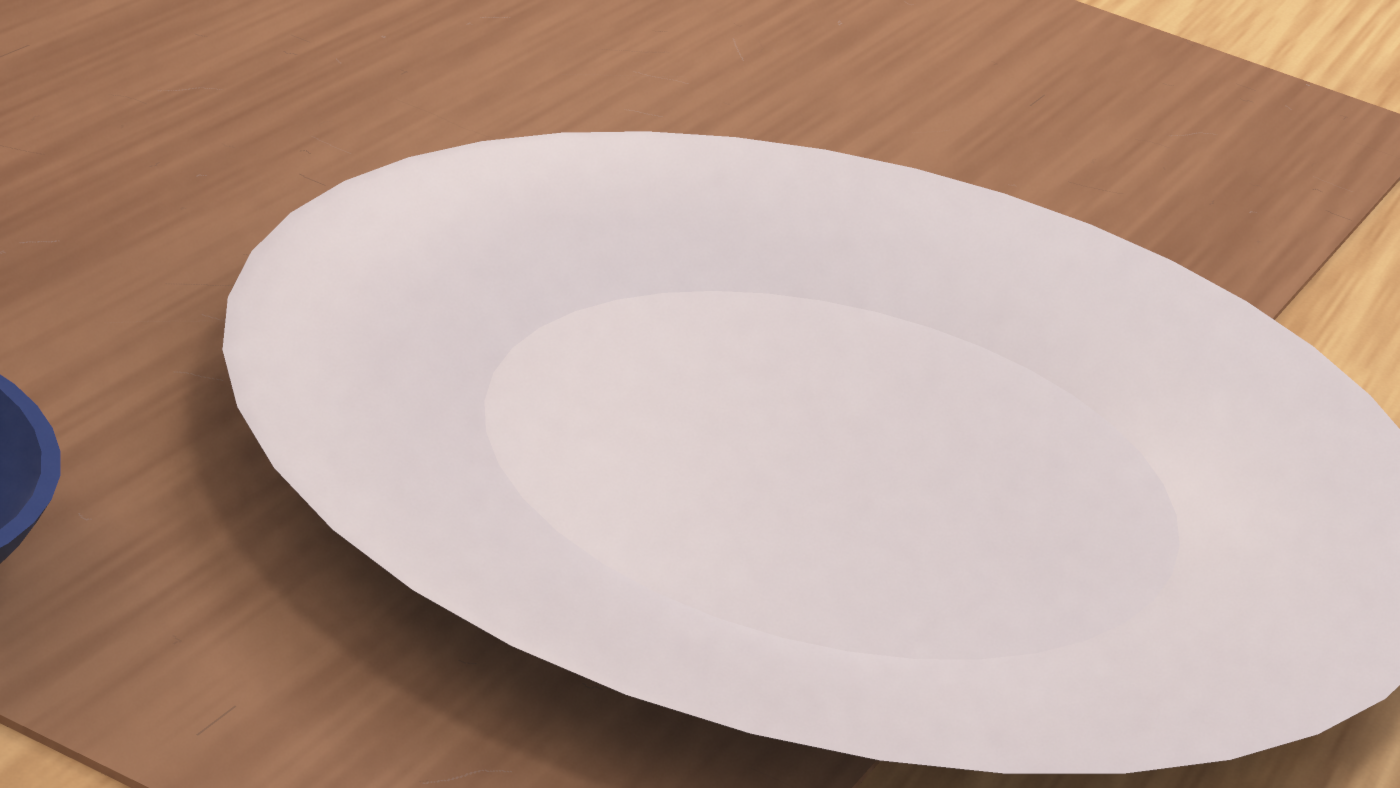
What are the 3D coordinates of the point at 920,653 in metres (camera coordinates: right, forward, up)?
(0.037, 0.519, -0.044)

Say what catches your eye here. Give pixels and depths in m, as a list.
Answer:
- plate [831,450]: 0.576 m

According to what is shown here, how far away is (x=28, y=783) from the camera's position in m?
0.45

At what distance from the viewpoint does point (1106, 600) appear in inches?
21.51

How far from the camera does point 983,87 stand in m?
0.76

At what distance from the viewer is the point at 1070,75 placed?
78.2 cm

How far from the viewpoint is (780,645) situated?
1.671ft

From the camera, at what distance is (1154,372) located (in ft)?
2.03

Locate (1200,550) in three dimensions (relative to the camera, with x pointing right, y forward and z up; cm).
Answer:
(9.2, 56.6, -2.9)

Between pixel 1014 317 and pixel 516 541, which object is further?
pixel 1014 317

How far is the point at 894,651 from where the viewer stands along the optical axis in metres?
0.52

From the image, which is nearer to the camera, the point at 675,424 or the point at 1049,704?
the point at 1049,704

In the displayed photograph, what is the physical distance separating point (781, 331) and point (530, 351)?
0.183ft

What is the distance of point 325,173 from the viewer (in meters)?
0.65

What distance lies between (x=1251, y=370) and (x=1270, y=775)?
123 millimetres

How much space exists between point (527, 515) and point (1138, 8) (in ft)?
1.20

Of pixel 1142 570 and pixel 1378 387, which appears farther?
pixel 1378 387

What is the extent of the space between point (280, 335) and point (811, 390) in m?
0.11
